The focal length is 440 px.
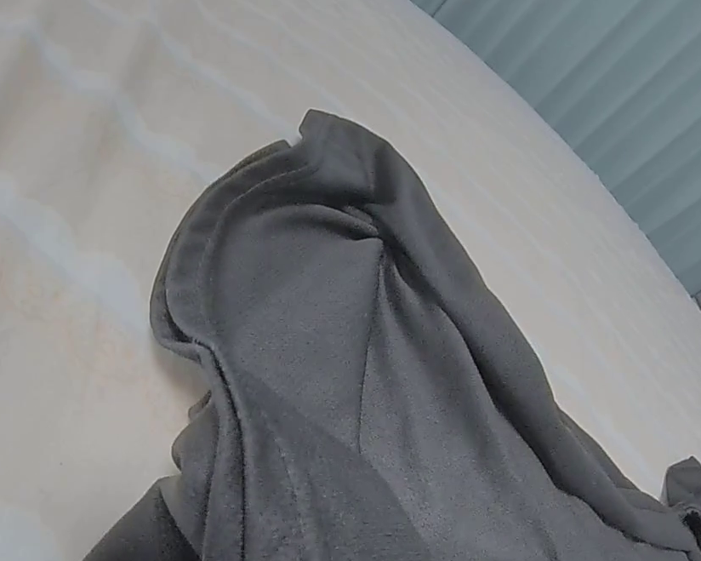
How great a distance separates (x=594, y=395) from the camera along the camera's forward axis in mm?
290

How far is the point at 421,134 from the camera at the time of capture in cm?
37.5

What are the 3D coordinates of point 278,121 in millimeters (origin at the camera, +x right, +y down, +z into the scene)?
(-39, -91, 249)

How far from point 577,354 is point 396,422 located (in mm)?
217

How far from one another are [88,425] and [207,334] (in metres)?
0.041

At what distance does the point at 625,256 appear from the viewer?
2.259ft

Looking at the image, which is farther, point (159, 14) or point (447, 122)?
point (447, 122)

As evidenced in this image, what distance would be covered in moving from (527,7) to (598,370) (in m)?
1.319

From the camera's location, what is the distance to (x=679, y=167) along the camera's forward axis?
4.195 feet

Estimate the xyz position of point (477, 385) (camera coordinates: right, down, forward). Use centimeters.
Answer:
(5.5, 4.3, 18.3)

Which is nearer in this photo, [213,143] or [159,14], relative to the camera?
[213,143]

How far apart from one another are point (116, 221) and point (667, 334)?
0.727m

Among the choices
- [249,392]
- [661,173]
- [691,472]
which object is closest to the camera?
[249,392]

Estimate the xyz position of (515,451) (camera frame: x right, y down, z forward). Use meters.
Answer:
(0.074, 0.072, 0.179)

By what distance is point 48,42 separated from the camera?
18.2cm

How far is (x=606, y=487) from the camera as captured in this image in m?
0.200

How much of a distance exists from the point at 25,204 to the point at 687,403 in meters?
0.664

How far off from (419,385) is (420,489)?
4.3 centimetres

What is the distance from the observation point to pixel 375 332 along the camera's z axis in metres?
0.176

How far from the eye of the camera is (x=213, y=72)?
24.6 cm

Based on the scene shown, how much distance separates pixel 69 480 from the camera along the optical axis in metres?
0.087

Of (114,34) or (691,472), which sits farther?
(691,472)

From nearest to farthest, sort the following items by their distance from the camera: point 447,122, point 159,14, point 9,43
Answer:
point 9,43 → point 159,14 → point 447,122
